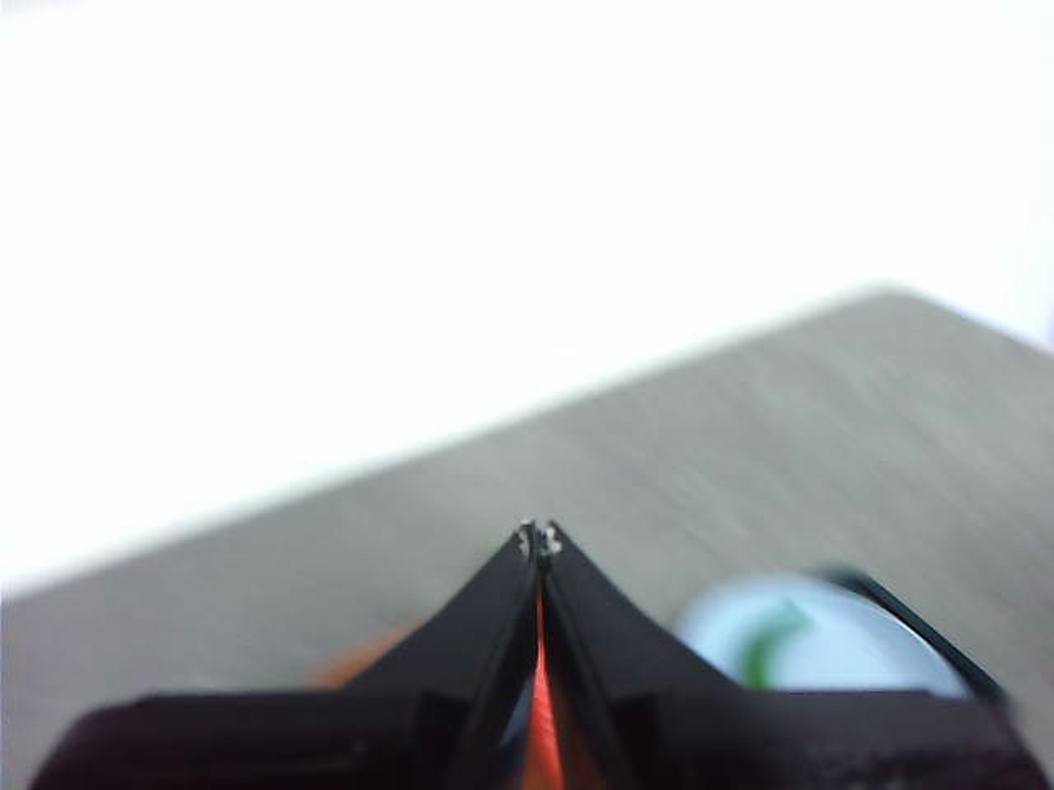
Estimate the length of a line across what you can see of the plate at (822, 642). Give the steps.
Real span ≈ 19.1 cm
Edge pixels: (677, 627), (921, 637)
Span in the image = √((921 - 677)² + (637 - 627)²) = 244 px
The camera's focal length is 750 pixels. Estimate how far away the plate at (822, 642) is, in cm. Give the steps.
Depth = focal length · real span / span in the image = 750 · 19.1 / 244 = 58.7 cm
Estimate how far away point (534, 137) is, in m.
0.738
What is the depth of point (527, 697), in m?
0.116
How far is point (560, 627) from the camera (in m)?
0.097
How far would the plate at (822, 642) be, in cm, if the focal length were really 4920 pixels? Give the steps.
Depth = focal length · real span / span in the image = 4920 · 19.1 / 244 = 385.1 cm
